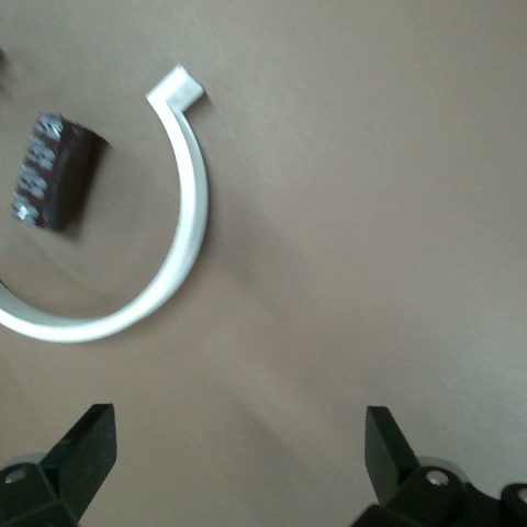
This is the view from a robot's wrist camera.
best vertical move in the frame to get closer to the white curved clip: up
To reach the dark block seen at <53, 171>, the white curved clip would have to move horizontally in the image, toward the left.
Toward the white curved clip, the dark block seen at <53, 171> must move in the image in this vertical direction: down.
